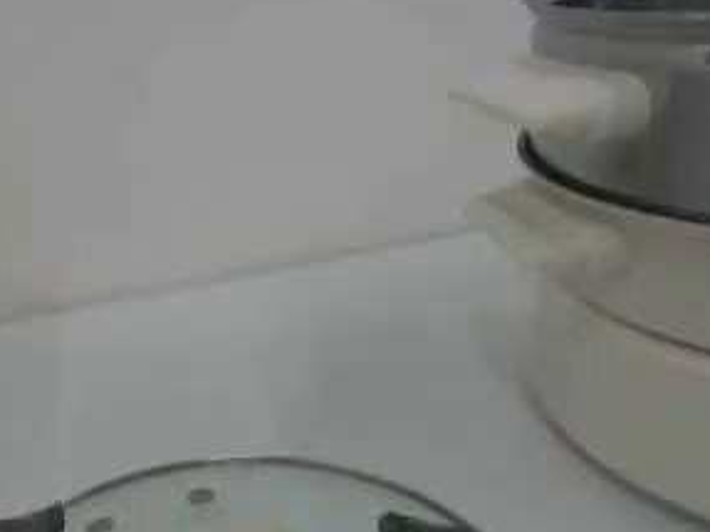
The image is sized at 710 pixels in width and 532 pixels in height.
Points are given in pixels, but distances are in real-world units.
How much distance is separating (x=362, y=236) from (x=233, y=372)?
203 mm

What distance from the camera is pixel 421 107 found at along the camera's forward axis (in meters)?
0.668

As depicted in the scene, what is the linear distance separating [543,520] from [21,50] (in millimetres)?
457

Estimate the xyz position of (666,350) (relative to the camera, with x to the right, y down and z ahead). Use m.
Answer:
(0.126, 0.036, 0.367)

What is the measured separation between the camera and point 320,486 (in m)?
0.419

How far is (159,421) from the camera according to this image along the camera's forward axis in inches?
19.16

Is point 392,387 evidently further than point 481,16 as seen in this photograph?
No

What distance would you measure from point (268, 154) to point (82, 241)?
16.1 cm

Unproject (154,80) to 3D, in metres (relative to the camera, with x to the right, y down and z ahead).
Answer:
(-0.149, -0.137, 0.599)

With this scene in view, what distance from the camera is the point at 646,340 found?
0.374 meters

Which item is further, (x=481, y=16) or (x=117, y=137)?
(x=481, y=16)

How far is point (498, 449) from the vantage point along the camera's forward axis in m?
0.448

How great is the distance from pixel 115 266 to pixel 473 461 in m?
0.340

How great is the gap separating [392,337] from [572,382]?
16.4 cm

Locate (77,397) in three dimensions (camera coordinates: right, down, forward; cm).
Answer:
(-18.5, 8.7, 52.0)

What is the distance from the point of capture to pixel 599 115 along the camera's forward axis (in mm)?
338

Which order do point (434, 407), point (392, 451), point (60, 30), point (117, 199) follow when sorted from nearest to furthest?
point (392, 451) → point (434, 407) → point (60, 30) → point (117, 199)

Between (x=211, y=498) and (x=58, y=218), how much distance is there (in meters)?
0.305

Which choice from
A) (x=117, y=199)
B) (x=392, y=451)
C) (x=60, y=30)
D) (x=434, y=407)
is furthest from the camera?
(x=117, y=199)

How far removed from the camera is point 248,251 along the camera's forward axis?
0.669 m

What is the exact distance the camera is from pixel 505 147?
0.700 metres

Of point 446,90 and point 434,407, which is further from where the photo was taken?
point 446,90

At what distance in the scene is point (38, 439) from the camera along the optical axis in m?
0.477
